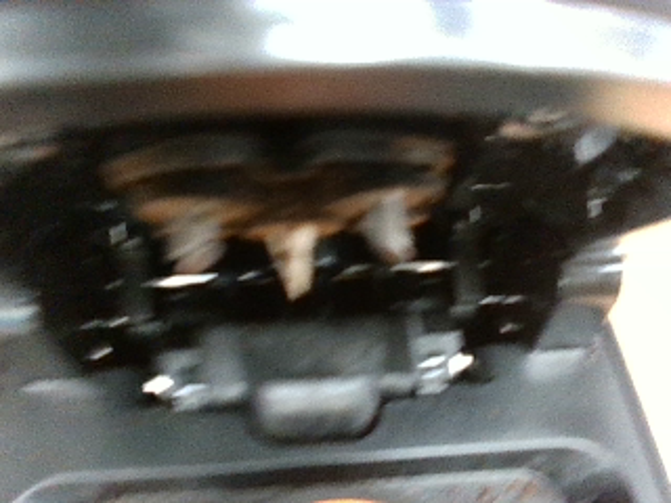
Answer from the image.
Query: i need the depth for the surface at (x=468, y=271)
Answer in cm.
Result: I'd say 12.8 cm.
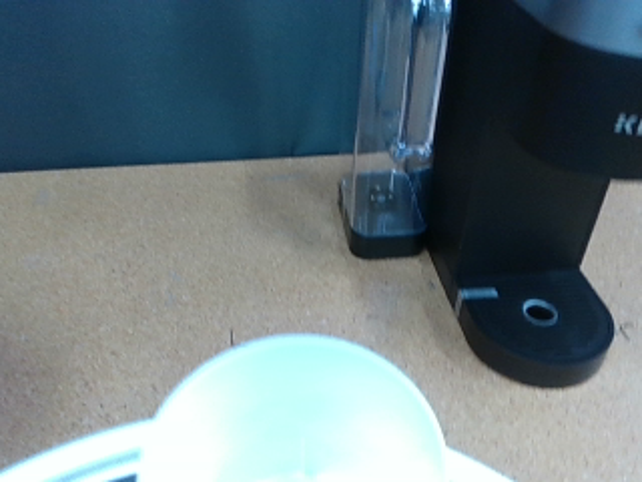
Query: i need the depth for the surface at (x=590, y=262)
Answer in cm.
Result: I'd say 62.0 cm.
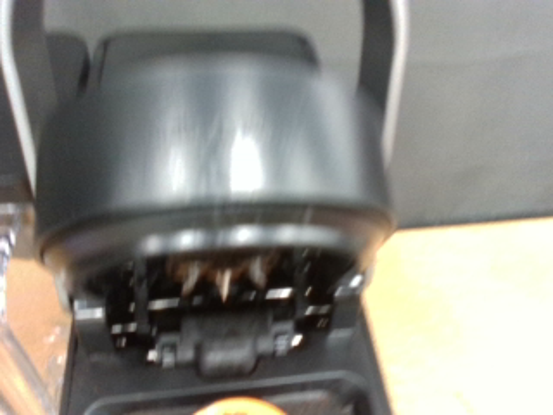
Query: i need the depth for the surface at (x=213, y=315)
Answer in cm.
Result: I'd say 18.9 cm.
